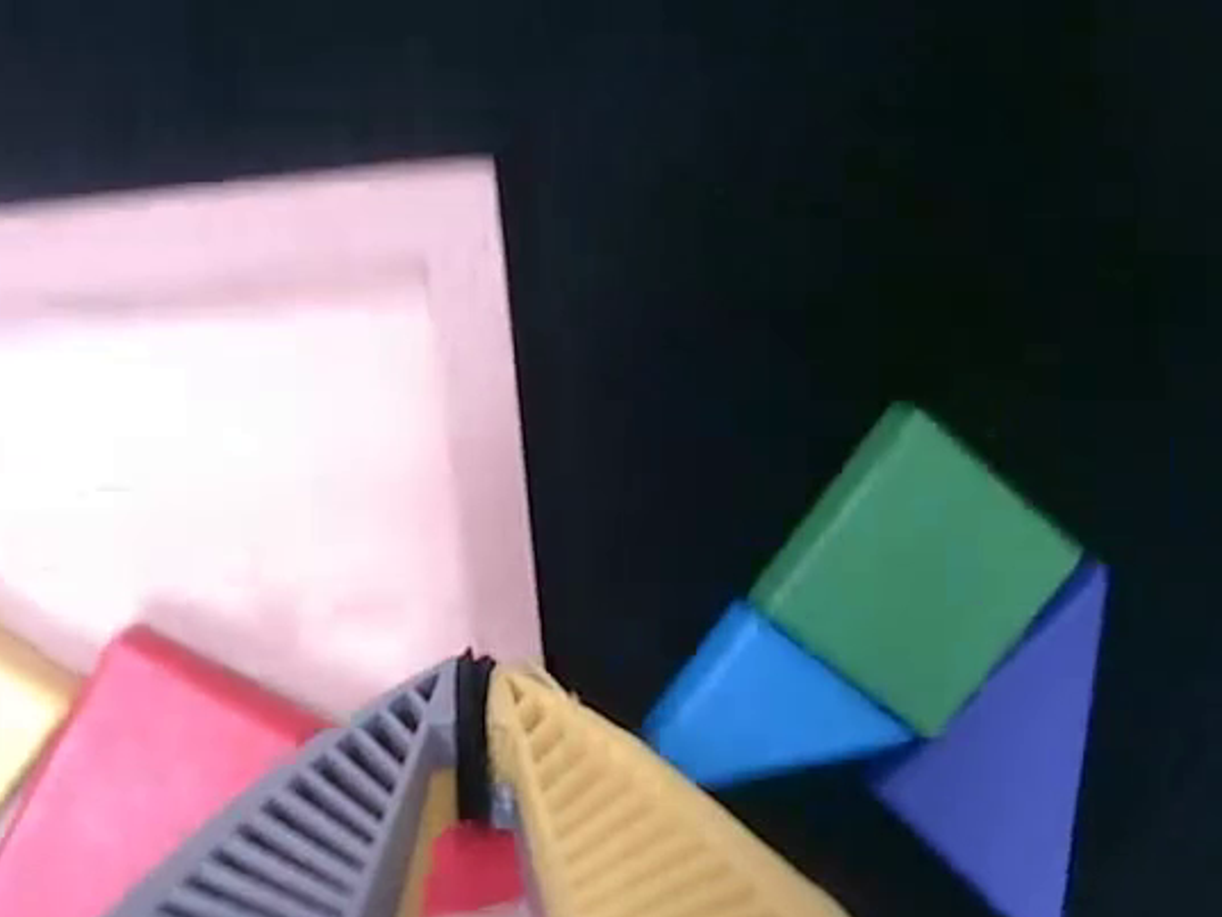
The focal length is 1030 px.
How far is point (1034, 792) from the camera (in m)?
0.16
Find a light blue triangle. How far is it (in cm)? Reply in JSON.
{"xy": [768, 713], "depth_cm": 14.8}
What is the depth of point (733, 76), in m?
0.14
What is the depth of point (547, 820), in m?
0.10
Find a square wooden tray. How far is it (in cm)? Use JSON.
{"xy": [472, 342], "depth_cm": 13.2}
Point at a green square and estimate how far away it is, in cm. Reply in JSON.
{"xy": [913, 567], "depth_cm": 14.6}
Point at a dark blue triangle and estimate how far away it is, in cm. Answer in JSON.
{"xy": [1004, 763], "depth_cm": 15.7}
